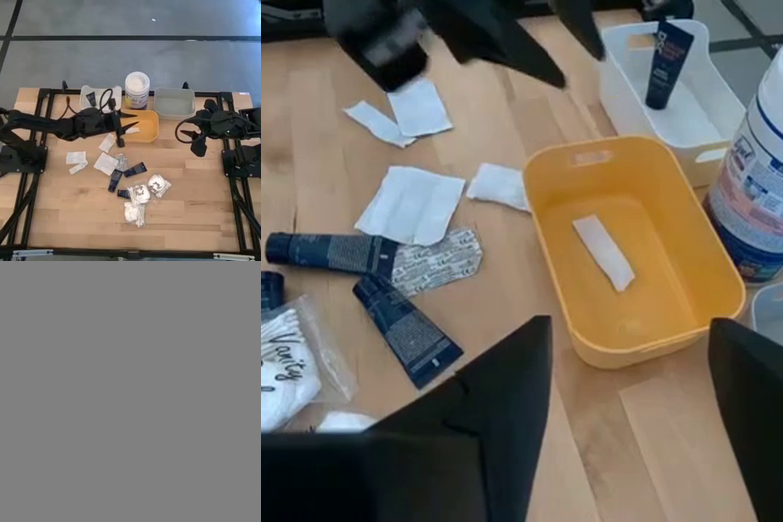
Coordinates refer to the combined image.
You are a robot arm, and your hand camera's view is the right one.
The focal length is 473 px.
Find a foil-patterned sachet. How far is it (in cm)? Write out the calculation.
Position in the image: (436, 262)
Endpoints: (392, 275), (482, 248)
Size in pixels = sqrt((482 - 392)^2 + (275 - 248)^2) = 94 px
Real size ≈ 8.5 cm
Distance from the camera = focal length * real size / size in pixels = 473 * 8.5 / 94 = 42.8 cm
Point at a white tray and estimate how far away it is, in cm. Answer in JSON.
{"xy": [709, 105], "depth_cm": 58.0}
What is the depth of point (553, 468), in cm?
36.3
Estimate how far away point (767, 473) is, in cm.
7.9
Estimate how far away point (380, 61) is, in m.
0.25
